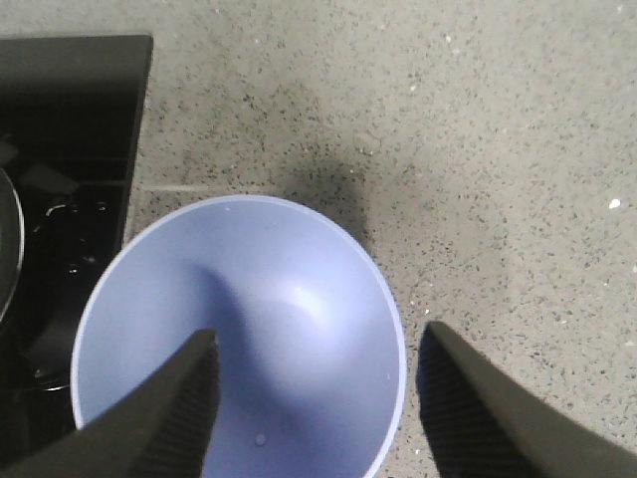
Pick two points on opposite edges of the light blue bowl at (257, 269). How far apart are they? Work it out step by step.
Physical span: about 14.7 cm
Edges: (77, 337), (402, 337)
Span in pixels = 402 - 77 = 325 px
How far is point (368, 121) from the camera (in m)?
0.316
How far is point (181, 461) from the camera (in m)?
0.087
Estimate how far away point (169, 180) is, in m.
0.322
